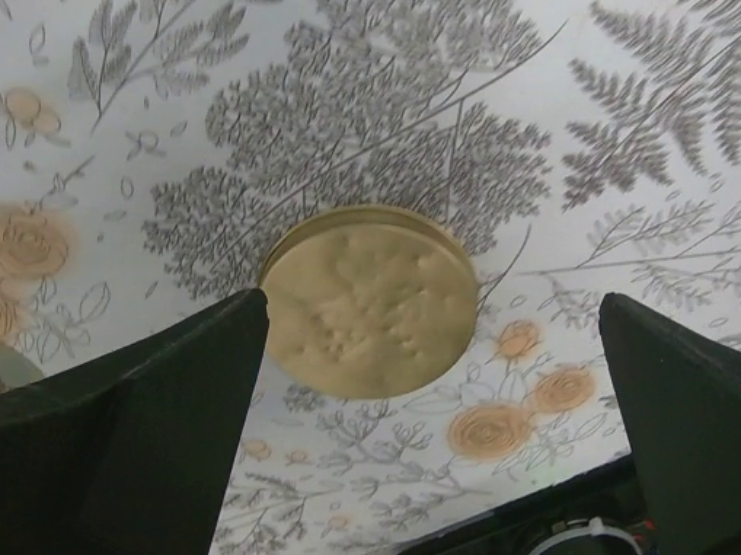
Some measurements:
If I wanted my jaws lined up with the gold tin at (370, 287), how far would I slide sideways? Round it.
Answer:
About 2cm left, I think.
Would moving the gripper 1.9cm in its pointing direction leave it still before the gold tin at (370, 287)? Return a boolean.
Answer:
true
